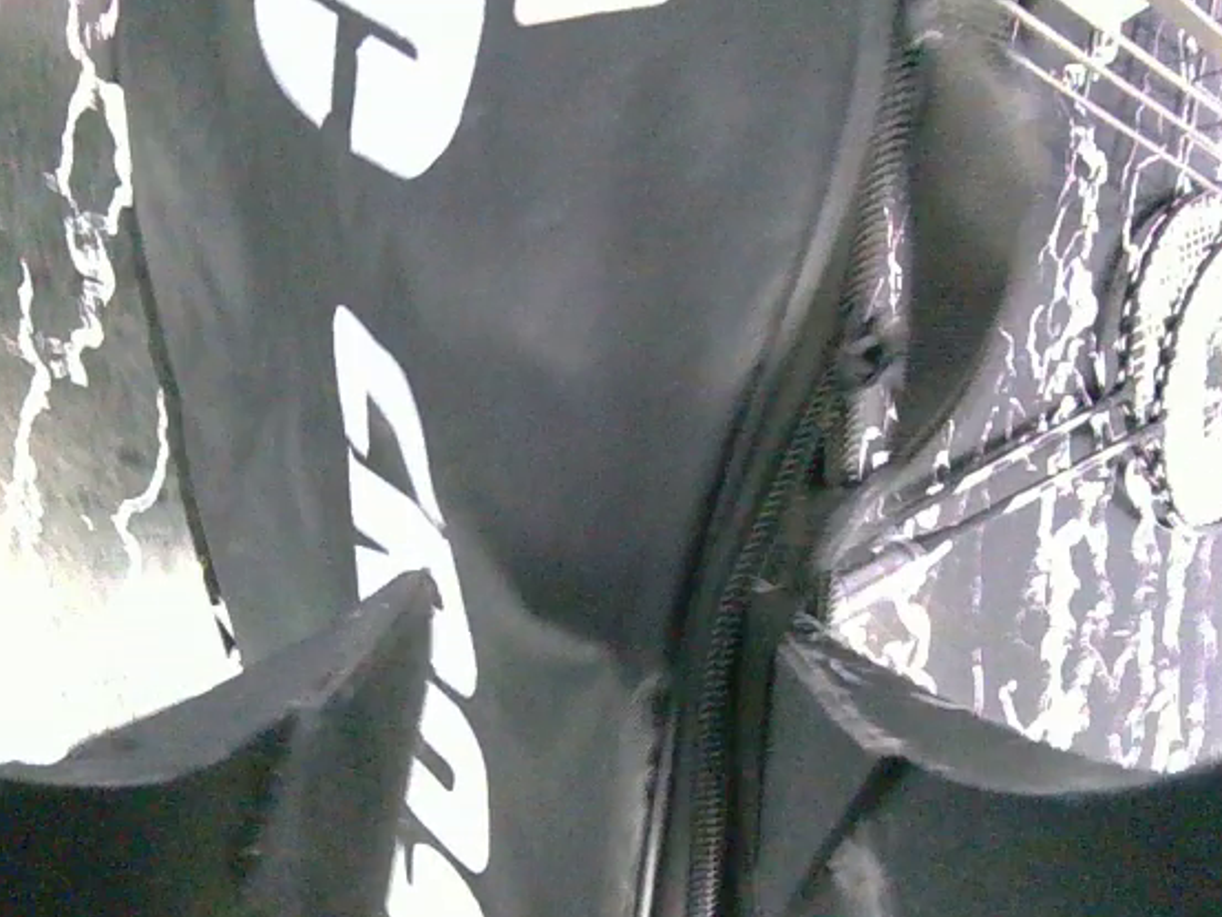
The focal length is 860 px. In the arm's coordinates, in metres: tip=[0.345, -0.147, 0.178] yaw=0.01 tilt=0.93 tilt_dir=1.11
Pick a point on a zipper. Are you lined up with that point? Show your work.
Zipper: at (750, 628)
Where the gripper would land if lowered vertically: (575, 592)
Offset right in the picture ≈ 0.006 m
Offset up in the picture ≈ 0.001 m
Picture right, in the arm's axes = (cos(yaw), sin(yaw)) = (cos(0.01), sin(0.01)) = (1.000, 0.010)
Picture up, in the arm's axes = (-sin(yaw), cos(yaw)) = (-0.010, 1.000)
Move = offset right * picture right + offset up * picture up = 0.006 * (1.000, 0.010) + 0.001 * (-0.010, 1.000) = (0.006, 0.001) m
Goal = tip + move = (0.345, -0.147) + (0.006, 0.001) = (0.351, -0.146) m
Length of the move = sqrt(0.006^2 + 0.001^2) = 0.006 m
Lined up (within 0.02 m)? 0.006 < 0.02, so yes
